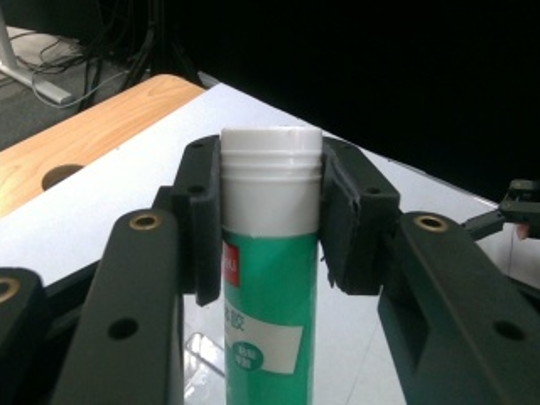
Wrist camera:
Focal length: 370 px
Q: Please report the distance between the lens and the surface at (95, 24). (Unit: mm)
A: approximately 1435 millimetres
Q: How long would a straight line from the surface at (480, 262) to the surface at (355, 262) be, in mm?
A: approximately 26 millimetres
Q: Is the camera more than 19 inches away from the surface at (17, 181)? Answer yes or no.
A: no
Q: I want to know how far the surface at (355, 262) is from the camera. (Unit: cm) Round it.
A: approximately 9 centimetres
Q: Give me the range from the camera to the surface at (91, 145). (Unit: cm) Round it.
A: approximately 40 centimetres
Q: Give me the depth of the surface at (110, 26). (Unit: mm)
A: approximately 1432 millimetres
